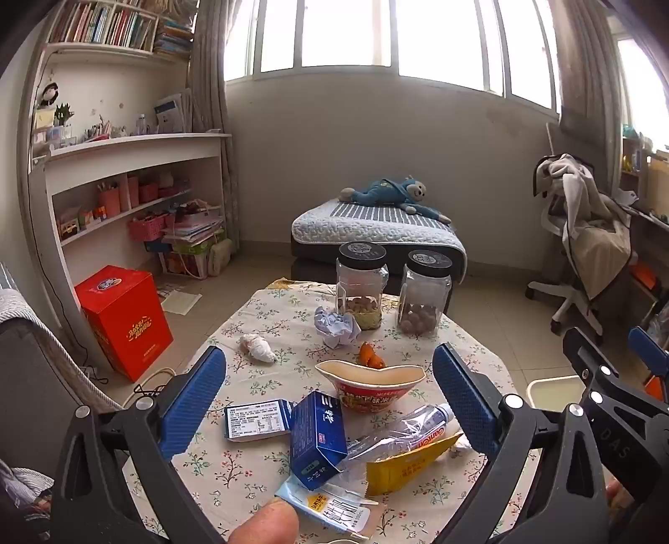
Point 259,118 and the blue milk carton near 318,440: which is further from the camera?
Point 259,118
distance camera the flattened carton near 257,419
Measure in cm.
31.5 cm
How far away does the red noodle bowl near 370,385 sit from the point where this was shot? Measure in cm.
30.4 cm
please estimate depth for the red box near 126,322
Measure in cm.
59.8 cm
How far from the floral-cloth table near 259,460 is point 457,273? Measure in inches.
28.6 in
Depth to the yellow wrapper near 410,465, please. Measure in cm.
24.5 cm
